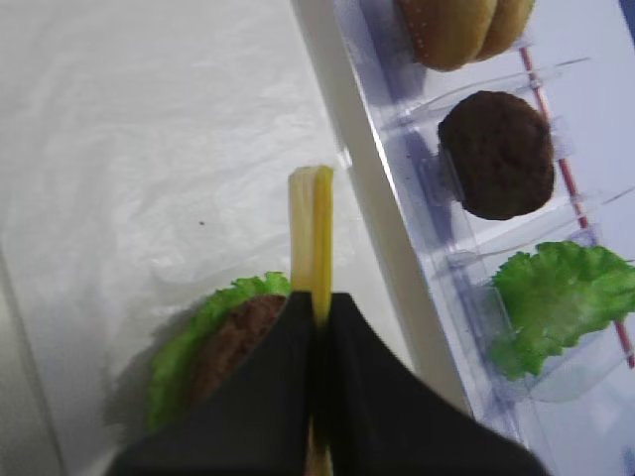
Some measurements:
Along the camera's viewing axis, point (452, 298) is 359 mm out.
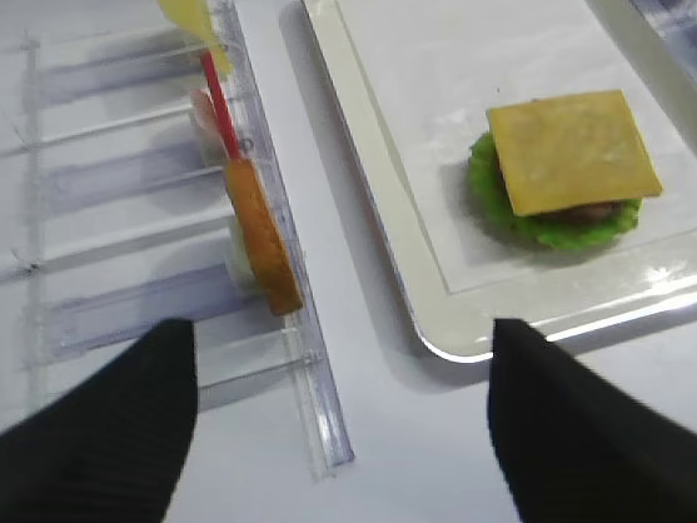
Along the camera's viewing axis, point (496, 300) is 395 mm out.
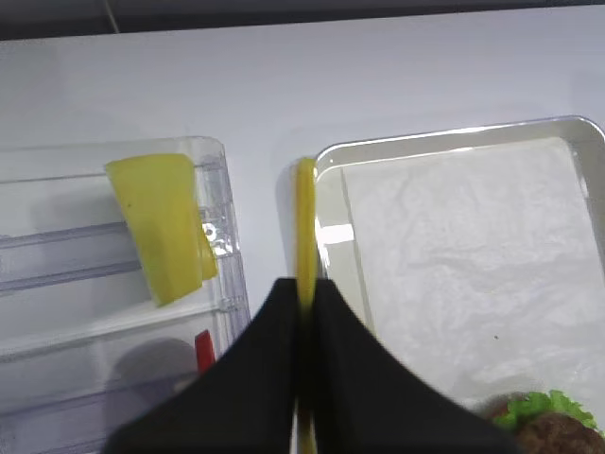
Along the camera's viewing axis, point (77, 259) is 314 mm out.
